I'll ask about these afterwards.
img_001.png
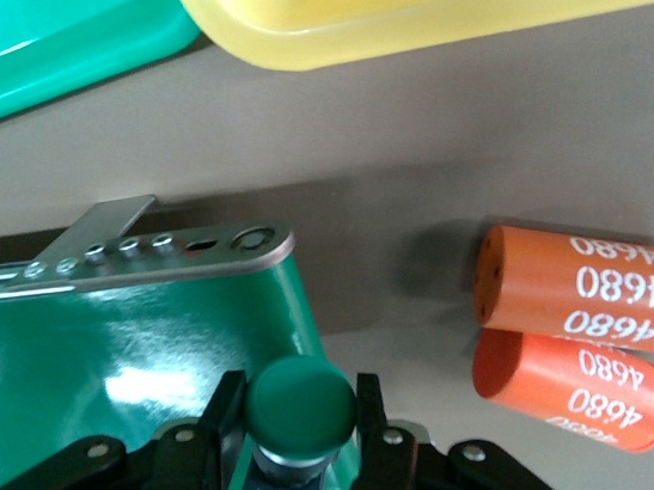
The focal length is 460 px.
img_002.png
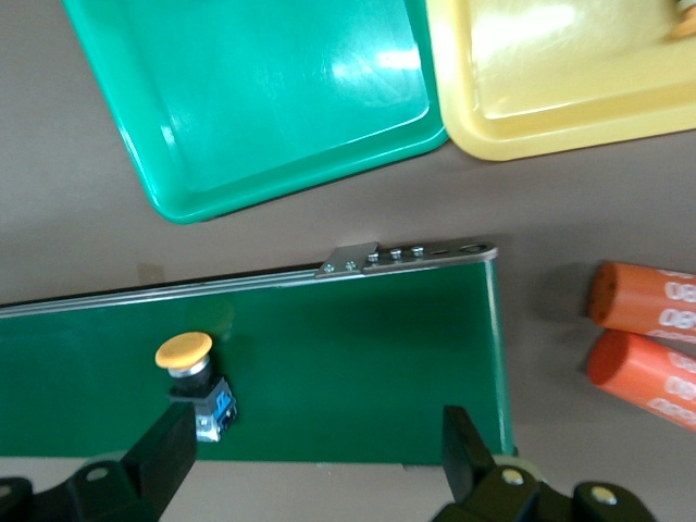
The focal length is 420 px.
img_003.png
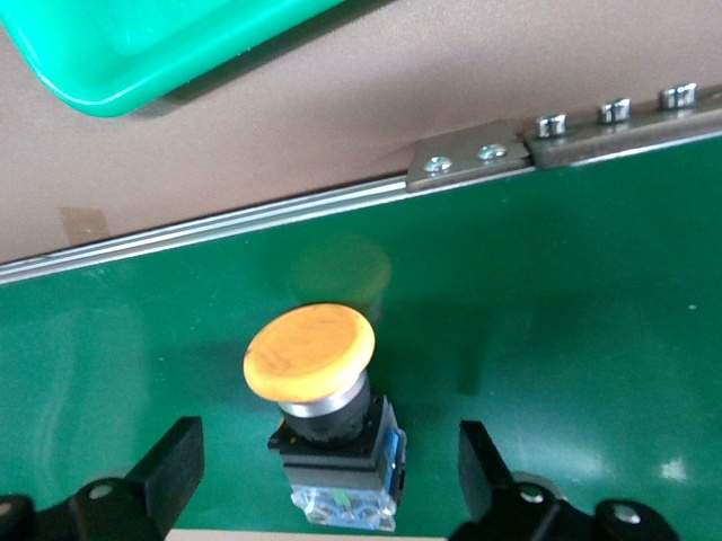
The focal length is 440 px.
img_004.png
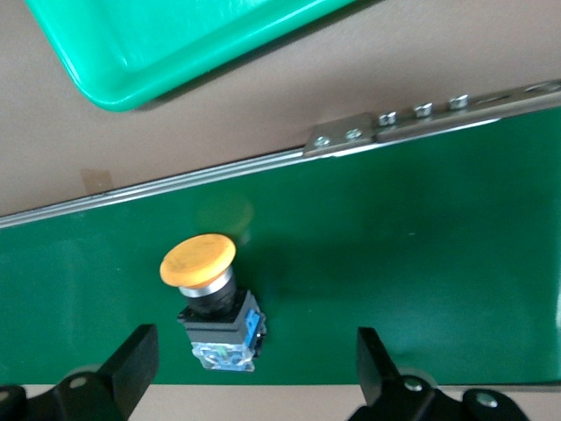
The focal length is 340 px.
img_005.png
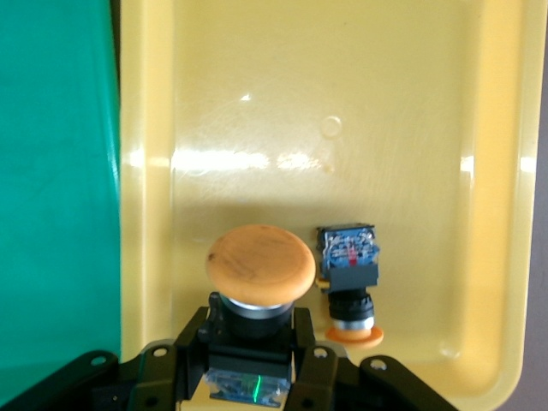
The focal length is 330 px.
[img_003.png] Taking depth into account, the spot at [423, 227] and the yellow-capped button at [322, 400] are 5.8cm apart.
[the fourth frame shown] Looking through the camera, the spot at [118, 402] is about 11.3cm away.
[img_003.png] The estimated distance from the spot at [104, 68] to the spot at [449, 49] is 14.2cm.
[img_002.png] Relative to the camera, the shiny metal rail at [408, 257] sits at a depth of 26.8cm.
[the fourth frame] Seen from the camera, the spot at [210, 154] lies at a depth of 24.5cm.
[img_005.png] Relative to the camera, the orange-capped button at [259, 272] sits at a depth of 11.7cm.
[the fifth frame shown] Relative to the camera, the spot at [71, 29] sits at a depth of 21.4cm.
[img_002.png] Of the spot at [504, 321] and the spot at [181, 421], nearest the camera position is the spot at [181, 421].
